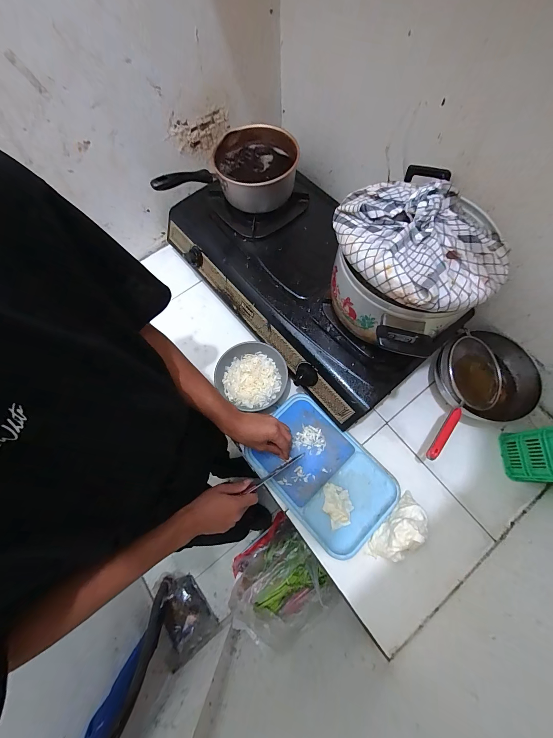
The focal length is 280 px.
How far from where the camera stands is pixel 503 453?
612mm

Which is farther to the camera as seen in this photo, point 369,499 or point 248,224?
point 248,224

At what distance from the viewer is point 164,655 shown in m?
1.06

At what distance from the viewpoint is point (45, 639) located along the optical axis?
0.32 m

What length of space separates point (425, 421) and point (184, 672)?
3.882ft

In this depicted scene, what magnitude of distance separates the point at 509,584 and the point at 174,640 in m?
1.27

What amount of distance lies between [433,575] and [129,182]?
1045 mm

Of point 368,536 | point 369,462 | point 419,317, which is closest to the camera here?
point 419,317

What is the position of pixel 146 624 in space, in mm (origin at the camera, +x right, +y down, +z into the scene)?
(-480, 934, 1008)

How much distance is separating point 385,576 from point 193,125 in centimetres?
104.0

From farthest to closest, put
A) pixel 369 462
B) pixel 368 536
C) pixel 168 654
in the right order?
pixel 168 654
pixel 369 462
pixel 368 536

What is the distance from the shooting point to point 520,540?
0.53m

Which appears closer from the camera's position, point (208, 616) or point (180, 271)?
point (180, 271)

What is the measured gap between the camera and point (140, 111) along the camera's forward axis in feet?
1.81

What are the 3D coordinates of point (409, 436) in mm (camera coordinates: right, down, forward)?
(297, 151, 633)

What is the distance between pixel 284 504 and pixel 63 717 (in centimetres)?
77.5

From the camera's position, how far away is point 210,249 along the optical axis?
68.2cm

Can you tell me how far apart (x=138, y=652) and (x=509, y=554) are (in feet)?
3.70

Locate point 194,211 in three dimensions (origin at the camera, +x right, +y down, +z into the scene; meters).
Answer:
(-0.209, -0.399, 0.700)

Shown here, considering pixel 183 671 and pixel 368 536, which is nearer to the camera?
pixel 368 536

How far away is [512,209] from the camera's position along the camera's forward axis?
47.4cm

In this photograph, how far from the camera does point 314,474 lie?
0.58 meters

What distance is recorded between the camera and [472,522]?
22.22 inches
